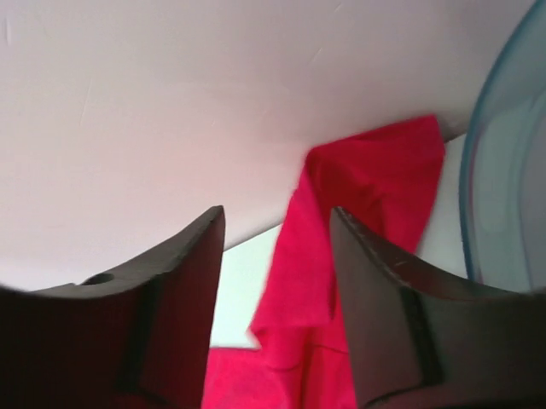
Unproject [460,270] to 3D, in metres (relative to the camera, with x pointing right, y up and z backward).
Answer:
(0.110, -0.047, -0.201)

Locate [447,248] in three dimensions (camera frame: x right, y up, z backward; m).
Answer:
(0.105, -0.034, -0.209)

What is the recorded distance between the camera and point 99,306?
0.173 feet

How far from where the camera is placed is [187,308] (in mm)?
95

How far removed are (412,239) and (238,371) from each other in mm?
265

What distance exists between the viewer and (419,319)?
0.067 meters

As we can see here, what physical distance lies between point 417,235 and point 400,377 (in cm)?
16.5

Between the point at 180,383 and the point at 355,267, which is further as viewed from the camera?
the point at 355,267

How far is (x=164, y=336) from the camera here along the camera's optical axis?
78mm

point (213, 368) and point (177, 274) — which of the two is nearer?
point (177, 274)

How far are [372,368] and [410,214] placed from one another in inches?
5.87

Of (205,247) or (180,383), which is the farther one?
(205,247)

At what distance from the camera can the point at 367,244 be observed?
11.0cm

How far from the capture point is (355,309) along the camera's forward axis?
116 millimetres

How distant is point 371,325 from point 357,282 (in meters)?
0.017

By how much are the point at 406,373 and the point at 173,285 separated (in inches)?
2.38

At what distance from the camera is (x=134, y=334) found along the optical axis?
64 millimetres

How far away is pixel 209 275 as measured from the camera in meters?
0.123

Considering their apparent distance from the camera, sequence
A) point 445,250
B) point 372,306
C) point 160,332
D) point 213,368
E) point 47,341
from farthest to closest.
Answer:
point 213,368
point 445,250
point 372,306
point 160,332
point 47,341

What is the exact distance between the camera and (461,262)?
0.201 metres

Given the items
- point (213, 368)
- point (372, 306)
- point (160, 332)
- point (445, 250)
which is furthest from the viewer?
point (213, 368)

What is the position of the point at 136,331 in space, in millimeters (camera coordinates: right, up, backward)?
(-30, -28, -64)

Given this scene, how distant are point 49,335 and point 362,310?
90 mm
